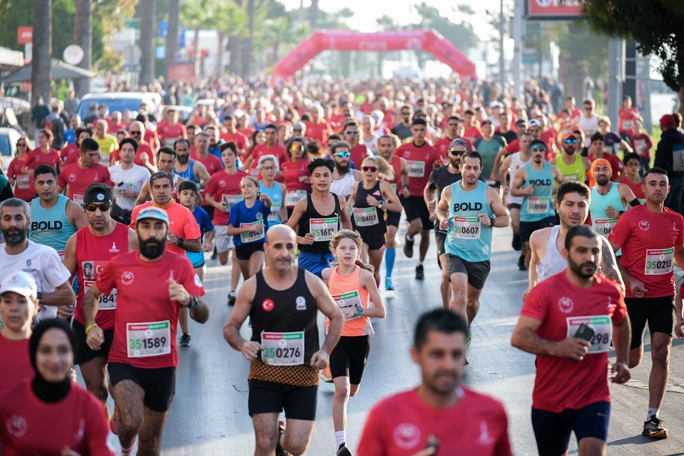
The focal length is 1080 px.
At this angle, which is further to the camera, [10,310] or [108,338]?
[108,338]

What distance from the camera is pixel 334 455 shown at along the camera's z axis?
7.41m

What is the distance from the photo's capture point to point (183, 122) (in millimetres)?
29828

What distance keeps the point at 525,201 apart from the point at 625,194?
10.0ft

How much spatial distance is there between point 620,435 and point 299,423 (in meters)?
2.64

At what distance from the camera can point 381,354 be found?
34.0 ft

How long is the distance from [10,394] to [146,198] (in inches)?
291

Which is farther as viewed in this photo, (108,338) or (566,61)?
(566,61)

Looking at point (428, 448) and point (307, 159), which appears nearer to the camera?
point (428, 448)

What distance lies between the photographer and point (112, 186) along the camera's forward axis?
12.7 metres

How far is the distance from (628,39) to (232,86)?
46.0m

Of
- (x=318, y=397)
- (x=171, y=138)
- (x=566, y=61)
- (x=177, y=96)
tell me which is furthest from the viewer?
(x=566, y=61)

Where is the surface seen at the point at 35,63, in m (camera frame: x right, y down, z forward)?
(-9.70, -5.19, 34.12)

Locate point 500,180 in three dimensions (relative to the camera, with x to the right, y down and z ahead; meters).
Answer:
(2.28, -0.68, 15.50)

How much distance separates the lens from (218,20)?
7319 cm

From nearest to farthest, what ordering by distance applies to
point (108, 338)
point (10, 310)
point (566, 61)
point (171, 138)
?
point (10, 310)
point (108, 338)
point (171, 138)
point (566, 61)

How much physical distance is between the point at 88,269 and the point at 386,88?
3209cm

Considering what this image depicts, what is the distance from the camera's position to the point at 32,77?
3434 centimetres

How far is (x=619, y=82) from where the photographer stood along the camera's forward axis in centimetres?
2505

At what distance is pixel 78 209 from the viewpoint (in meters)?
8.81

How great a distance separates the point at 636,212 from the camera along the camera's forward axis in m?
8.10

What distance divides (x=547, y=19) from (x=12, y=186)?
18.5 meters

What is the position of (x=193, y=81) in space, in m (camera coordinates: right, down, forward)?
(-8.62, -8.47, 62.44)
